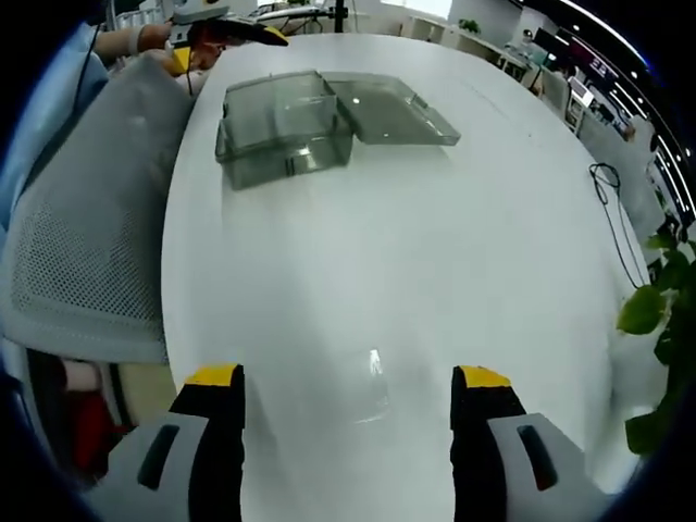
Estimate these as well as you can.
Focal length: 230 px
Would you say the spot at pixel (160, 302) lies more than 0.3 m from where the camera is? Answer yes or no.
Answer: No.
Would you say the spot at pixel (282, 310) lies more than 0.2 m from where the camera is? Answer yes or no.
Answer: No.
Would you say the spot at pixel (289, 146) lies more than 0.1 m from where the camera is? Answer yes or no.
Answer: Yes.
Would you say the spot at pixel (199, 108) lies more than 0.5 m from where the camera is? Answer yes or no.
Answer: No.
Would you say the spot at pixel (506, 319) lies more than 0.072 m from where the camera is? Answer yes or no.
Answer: Yes.
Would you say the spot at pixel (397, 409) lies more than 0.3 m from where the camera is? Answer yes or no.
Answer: No.
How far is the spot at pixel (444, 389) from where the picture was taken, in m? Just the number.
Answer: 0.133
